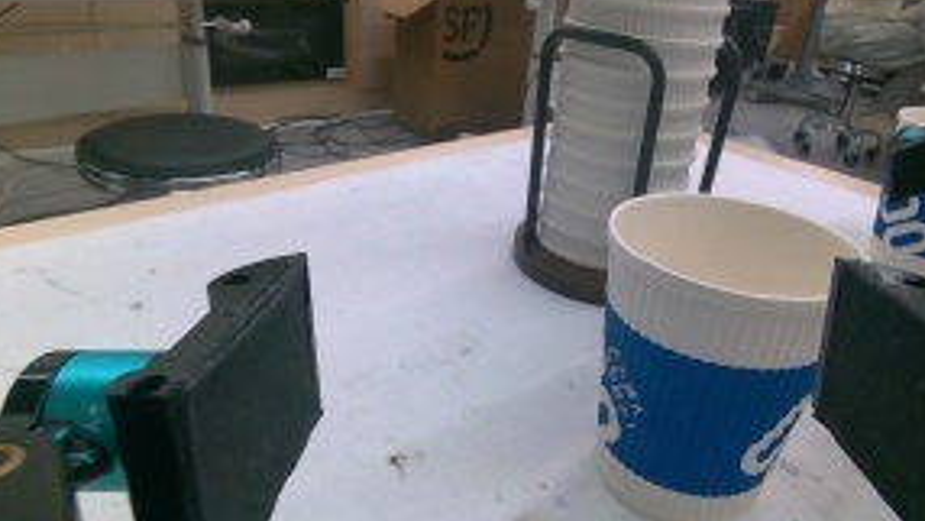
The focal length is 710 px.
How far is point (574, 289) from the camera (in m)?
0.36
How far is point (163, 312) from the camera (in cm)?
31.3
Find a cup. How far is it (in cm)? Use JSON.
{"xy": [716, 354], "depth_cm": 19.0}
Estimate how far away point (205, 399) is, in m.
0.07
